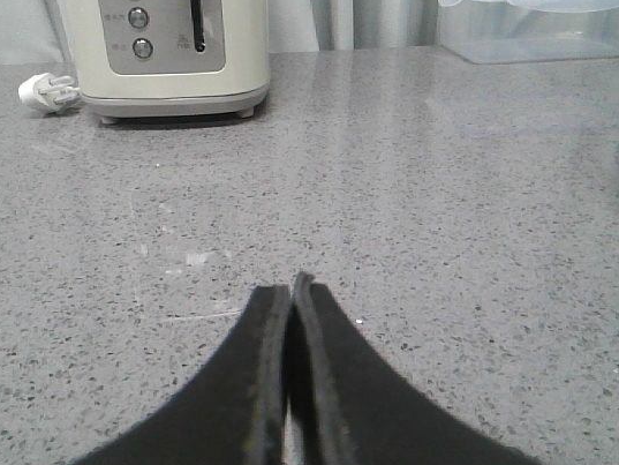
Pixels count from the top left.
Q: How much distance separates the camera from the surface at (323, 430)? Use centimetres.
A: Depth: 7.4 cm.
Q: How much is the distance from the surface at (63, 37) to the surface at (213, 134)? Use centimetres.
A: 31.9 cm or so.
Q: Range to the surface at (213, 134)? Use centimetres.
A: 42.1 cm from the camera.
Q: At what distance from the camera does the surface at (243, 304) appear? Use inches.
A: 9.5 in, roughly.
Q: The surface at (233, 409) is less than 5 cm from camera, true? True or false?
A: false
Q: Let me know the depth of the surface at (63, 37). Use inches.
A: About 24.3 in from the camera.
